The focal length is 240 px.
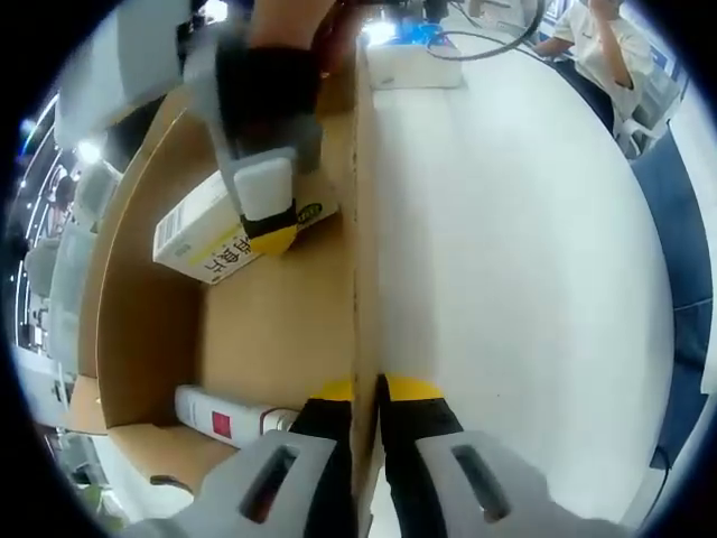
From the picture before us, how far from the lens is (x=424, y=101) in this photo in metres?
0.187

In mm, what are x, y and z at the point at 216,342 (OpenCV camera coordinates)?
(-113, 51, 143)

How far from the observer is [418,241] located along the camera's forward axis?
143 mm

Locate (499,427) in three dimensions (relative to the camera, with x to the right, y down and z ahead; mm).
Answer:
(74, 89, 100)

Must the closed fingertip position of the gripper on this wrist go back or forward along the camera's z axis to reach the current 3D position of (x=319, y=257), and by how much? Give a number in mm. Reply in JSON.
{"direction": "forward", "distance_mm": 25}

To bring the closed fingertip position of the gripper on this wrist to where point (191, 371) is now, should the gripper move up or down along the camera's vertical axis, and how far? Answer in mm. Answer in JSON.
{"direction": "down", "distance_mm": 27}

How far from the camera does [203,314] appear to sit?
15.2cm

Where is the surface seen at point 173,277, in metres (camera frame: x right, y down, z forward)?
(-0.149, 0.004, 0.134)

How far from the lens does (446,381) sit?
4.54 inches

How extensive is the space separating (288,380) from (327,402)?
5.9 cm

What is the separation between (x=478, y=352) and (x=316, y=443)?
98 mm

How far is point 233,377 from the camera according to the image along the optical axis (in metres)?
0.134

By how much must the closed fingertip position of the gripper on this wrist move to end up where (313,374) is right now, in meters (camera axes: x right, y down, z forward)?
(-0.031, 0.010, 0.004)

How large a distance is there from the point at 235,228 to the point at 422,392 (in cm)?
13.0

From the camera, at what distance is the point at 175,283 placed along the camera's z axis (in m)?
0.136

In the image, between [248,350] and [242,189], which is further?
[248,350]

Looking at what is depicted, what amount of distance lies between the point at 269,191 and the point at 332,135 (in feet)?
0.442

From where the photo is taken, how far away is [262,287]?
0.150 m

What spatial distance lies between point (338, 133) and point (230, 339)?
0.186 m

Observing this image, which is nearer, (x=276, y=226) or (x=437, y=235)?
(x=276, y=226)

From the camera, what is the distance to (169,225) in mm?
102

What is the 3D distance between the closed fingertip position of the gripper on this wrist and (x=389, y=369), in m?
0.013

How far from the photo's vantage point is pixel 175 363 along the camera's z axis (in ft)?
0.398

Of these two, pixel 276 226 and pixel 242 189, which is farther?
pixel 276 226

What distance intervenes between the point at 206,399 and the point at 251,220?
0.375 ft

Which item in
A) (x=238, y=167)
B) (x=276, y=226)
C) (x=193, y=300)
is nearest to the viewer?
(x=238, y=167)

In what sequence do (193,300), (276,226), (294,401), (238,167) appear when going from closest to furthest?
1. (238,167)
2. (276,226)
3. (294,401)
4. (193,300)
